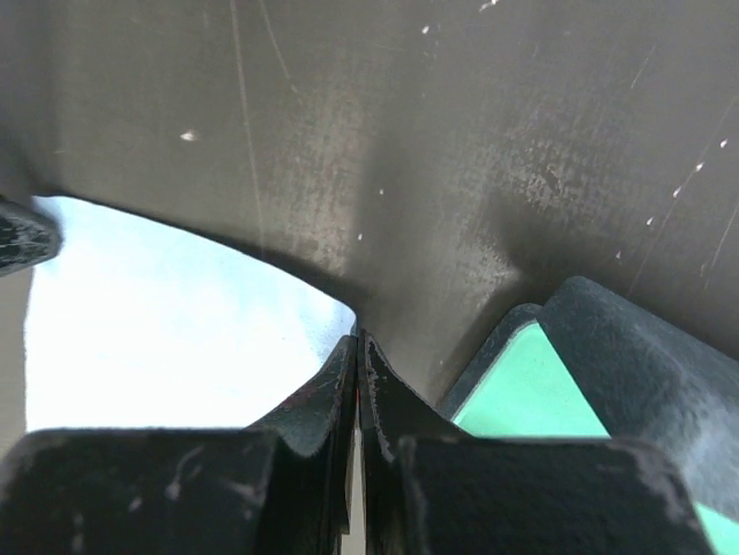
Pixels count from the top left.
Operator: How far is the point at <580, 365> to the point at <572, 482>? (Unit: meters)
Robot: 0.075 m
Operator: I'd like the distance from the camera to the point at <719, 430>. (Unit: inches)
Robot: 2.8 in
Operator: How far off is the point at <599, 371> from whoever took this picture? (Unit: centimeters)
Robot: 9.3 cm
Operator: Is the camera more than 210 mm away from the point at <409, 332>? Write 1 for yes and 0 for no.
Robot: 0
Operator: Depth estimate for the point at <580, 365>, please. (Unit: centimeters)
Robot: 10.1 cm
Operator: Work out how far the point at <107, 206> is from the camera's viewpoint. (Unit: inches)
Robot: 6.1 in
